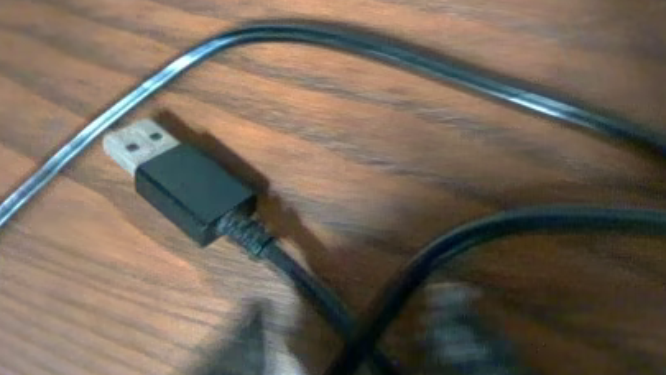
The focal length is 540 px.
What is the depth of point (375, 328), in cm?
10.1
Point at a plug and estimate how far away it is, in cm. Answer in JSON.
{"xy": [185, 181], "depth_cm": 10.5}
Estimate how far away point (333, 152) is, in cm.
11.0
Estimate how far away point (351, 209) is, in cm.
10.7
